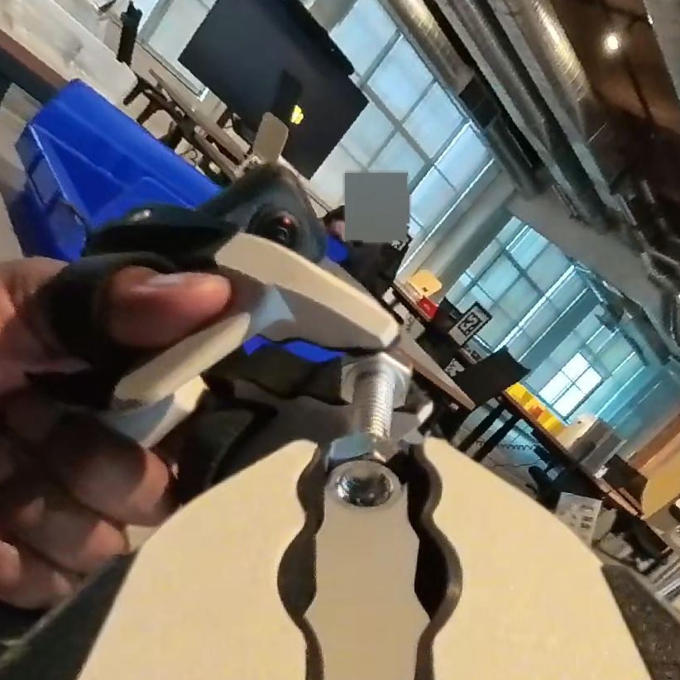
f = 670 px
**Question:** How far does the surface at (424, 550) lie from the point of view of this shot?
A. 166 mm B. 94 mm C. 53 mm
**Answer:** B

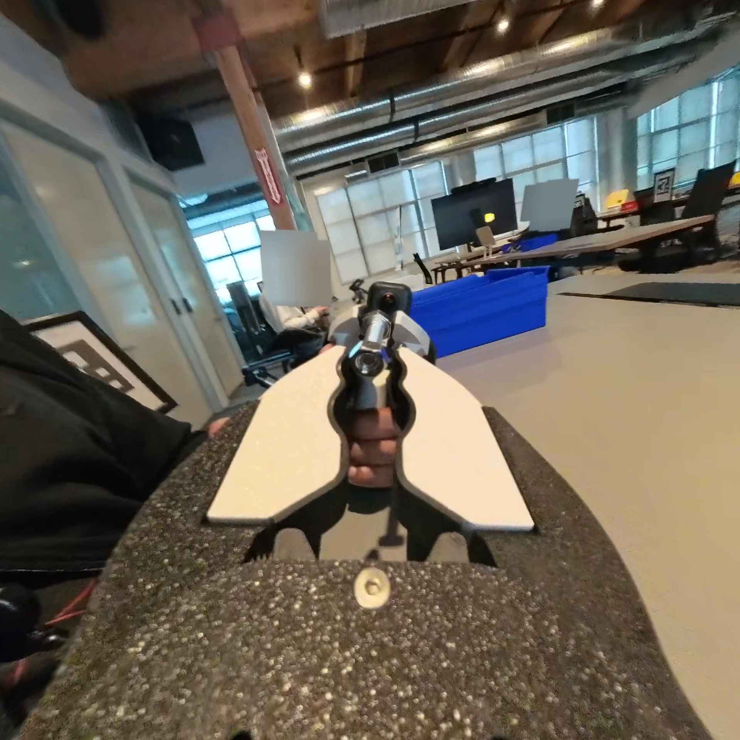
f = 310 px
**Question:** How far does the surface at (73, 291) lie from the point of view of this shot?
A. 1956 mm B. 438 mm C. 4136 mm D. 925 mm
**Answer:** A

